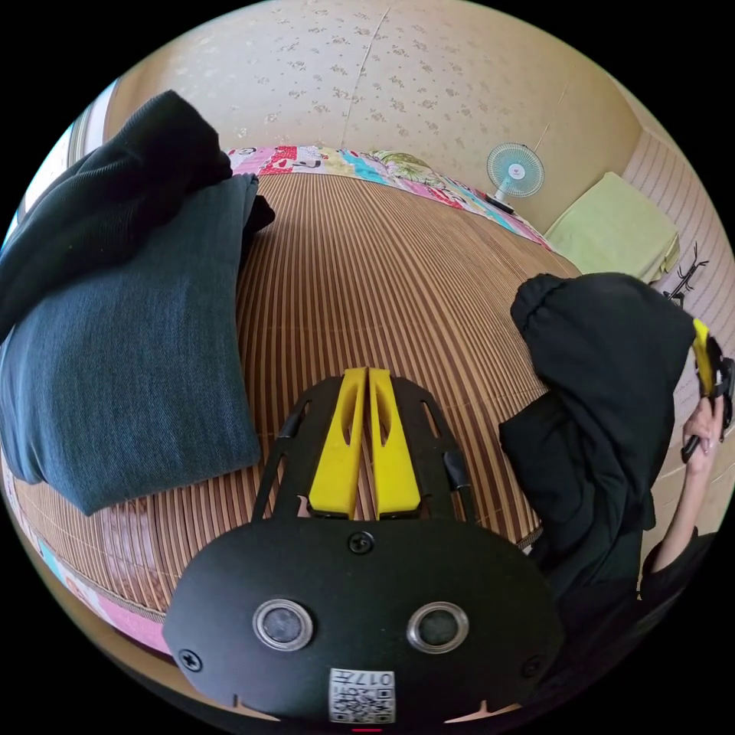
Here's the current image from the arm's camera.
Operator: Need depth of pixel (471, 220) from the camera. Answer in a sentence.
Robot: I'd say 57.9 centimetres.
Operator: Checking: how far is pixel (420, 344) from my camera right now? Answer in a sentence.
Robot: I'd say 22.2 centimetres.
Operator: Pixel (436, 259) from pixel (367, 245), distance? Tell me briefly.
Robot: Roughly 12.0 centimetres in a straight line.
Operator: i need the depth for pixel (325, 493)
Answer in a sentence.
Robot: Its depth is about 6.4 centimetres.
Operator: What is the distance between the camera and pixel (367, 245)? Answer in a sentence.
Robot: Pixel (367, 245) sits about 29.6 centimetres away.
